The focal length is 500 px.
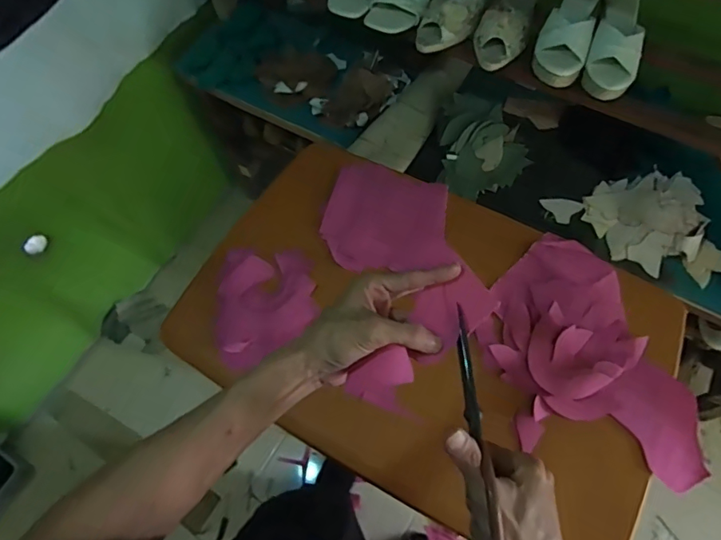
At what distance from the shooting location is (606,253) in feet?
3.081

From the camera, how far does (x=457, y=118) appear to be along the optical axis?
98.6 cm

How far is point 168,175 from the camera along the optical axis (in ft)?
4.758

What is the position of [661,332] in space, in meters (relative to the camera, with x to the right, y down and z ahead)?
(0.494, 0.100, 0.803)

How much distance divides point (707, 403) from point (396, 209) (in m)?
1.031

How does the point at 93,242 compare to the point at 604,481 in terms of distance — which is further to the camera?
the point at 93,242

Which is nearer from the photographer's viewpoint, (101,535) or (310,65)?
(101,535)

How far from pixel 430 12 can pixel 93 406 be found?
1416 millimetres

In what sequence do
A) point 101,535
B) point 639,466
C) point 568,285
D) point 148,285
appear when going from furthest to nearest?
point 148,285 → point 568,285 → point 639,466 → point 101,535

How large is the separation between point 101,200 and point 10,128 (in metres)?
0.332

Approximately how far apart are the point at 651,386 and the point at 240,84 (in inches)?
39.89

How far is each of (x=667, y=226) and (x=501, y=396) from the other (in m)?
0.468

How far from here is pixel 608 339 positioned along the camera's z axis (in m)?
0.761

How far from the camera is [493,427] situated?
0.738 m

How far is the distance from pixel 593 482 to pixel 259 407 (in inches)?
20.62

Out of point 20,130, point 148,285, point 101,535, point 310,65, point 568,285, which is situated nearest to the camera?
point 101,535

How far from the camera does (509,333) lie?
791 mm

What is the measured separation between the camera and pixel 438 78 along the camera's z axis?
1.040 m

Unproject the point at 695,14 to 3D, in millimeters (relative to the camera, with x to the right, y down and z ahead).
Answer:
(688, -525, 952)

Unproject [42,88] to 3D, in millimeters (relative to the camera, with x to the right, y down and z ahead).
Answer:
(-637, -371, 1028)

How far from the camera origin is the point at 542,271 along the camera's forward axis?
0.817m

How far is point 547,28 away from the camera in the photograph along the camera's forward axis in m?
0.782

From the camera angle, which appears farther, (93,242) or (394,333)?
(93,242)
